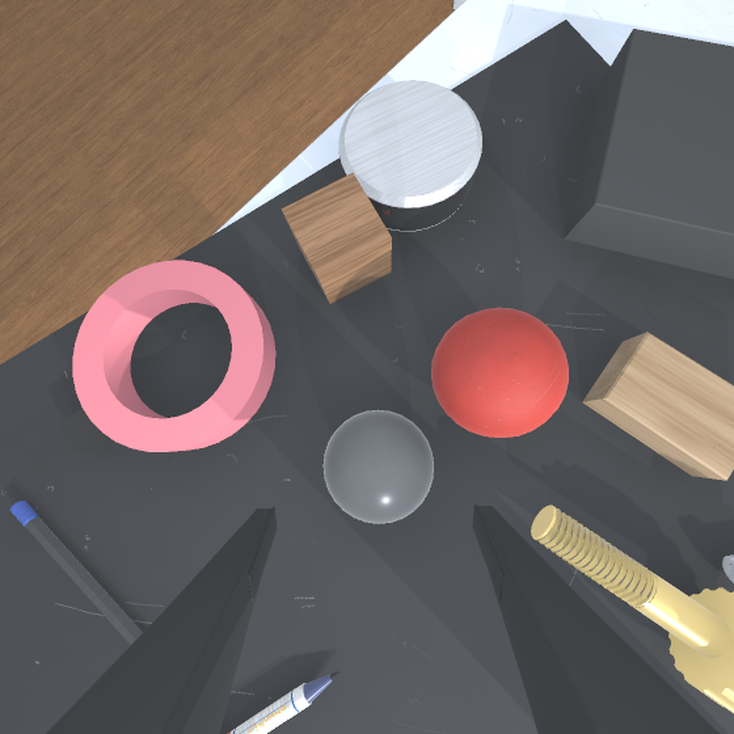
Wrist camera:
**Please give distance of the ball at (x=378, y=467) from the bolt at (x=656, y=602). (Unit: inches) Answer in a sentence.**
The bolt at (x=656, y=602) lies at a distance from the ball at (x=378, y=467) of about 5.7 in.

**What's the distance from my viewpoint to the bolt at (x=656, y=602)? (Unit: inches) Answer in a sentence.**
The range from the camera to the bolt at (x=656, y=602) is 7.1 in.

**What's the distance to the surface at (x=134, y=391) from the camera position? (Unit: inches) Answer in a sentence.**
The scene depth at the surface at (x=134, y=391) is 9.6 in.

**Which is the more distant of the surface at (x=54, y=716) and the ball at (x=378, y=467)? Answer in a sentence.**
Between the surface at (x=54, y=716) and the ball at (x=378, y=467), the one lying at greater depth is the surface at (x=54, y=716).

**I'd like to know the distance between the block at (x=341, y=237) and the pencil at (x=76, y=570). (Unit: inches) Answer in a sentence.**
The pencil at (x=76, y=570) lies at a distance from the block at (x=341, y=237) of about 9.5 in.

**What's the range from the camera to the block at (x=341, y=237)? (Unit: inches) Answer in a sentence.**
Seen from the camera, the block at (x=341, y=237) lies at a depth of 8.2 in.

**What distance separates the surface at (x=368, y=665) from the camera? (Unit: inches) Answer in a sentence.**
The distance between the lens and the surface at (x=368, y=665) is 8.3 in.

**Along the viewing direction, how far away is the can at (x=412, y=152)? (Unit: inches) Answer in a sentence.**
Along the camera's viewing axis, the can at (x=412, y=152) is 8.8 in out.

